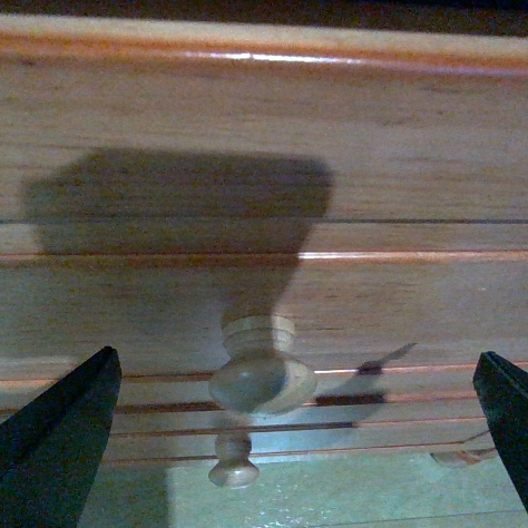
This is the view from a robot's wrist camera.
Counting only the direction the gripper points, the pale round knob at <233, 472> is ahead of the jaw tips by 0.064 m.
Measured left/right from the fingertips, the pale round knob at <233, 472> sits 0.021 m left.
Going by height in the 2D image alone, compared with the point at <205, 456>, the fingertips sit higher.
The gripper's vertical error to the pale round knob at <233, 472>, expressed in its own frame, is 0.127 m down.
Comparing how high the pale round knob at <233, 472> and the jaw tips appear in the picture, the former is lower.
